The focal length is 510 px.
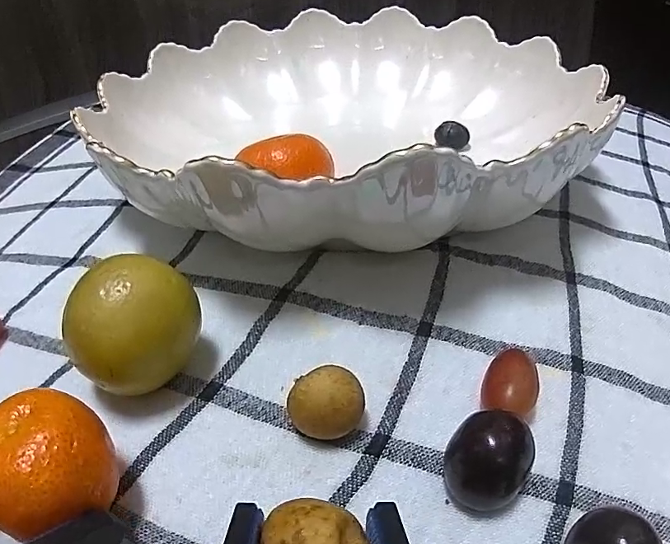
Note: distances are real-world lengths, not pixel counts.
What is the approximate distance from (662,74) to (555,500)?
2.198 feet

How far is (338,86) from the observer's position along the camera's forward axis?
1.198 ft

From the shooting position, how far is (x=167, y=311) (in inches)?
6.00

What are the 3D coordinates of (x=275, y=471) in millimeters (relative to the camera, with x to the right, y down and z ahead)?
(-18, 59, 143)

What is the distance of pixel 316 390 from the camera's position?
5.67 inches

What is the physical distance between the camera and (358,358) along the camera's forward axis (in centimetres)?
17.9

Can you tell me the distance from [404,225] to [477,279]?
5.4 cm

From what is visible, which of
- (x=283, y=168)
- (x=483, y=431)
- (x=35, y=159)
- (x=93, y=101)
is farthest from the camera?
(x=93, y=101)

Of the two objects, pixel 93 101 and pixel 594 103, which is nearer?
pixel 594 103

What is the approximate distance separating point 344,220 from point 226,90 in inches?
8.67

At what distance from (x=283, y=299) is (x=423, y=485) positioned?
0.098 m

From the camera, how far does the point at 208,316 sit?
201 mm

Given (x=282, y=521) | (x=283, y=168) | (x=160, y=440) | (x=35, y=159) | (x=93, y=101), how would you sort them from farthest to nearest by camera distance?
(x=93, y=101) > (x=35, y=159) > (x=283, y=168) > (x=160, y=440) > (x=282, y=521)

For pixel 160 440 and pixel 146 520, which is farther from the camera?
pixel 160 440

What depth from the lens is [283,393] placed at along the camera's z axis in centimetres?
16.7

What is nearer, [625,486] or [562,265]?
[625,486]

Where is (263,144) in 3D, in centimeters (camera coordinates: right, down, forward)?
(-3.1, -5.8, 22.2)

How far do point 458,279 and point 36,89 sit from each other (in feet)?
2.483

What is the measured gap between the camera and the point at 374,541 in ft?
0.322

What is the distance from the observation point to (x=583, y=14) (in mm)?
690

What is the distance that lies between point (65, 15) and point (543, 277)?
0.742m

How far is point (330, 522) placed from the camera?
100mm

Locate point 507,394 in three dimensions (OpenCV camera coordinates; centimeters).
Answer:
(5.3, 3.6, 14.6)
